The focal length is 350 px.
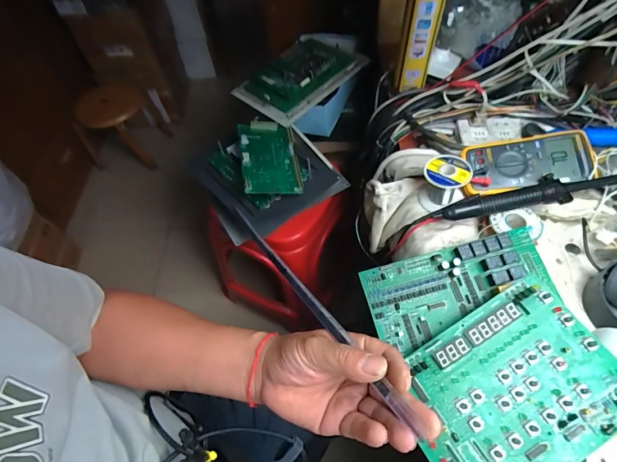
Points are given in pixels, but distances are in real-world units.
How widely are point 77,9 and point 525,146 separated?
4.566 ft

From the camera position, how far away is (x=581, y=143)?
0.522 m

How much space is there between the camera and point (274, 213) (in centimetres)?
74.8

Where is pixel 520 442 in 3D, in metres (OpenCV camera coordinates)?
(0.206, 0.206, 0.345)

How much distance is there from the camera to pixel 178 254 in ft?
4.390

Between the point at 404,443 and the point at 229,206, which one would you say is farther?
the point at 229,206

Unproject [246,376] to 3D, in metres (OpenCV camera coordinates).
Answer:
(-0.057, 0.133, 0.325)

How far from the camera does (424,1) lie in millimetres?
583

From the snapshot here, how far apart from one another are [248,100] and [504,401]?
809 millimetres

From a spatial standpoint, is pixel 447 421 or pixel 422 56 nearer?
pixel 447 421

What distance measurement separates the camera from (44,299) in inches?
11.72

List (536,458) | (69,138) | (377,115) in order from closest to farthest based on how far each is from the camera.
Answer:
(536,458)
(377,115)
(69,138)

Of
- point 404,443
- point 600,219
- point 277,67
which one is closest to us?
point 404,443

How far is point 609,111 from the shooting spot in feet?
1.983

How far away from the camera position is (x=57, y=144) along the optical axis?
4.335 feet

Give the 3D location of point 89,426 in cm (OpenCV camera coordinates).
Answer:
(-17.8, 16.0, 28.9)

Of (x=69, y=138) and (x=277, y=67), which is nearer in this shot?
(x=277, y=67)

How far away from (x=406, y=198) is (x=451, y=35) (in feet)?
1.281

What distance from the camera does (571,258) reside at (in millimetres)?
488

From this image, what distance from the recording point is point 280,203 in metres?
0.756

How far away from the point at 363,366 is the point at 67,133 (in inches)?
60.21

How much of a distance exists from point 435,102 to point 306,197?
12.39 inches

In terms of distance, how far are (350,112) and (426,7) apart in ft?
1.347
